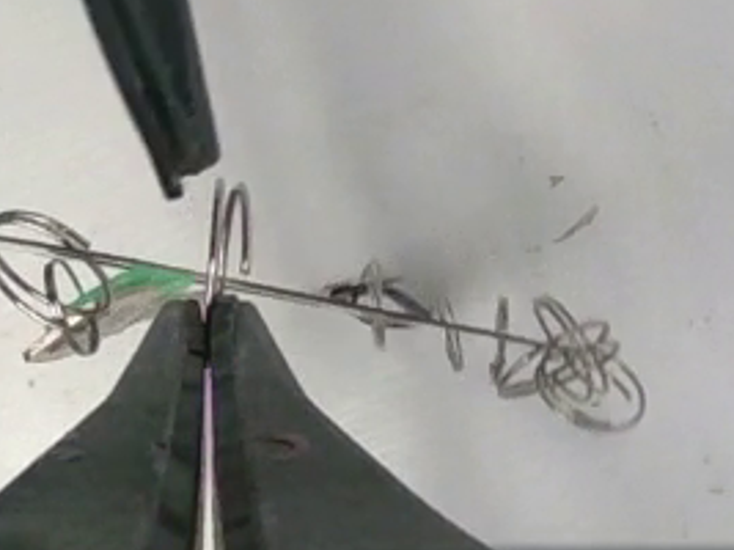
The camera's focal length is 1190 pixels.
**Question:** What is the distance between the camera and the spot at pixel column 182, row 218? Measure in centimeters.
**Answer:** Roughly 41.2 centimeters from the viewpoint.

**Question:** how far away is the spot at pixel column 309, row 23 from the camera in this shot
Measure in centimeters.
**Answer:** Approximately 41.6 centimeters.

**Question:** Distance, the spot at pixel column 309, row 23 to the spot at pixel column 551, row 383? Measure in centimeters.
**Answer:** Just about 14.8 centimeters.

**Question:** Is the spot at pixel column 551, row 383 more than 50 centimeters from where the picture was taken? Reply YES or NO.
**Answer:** NO

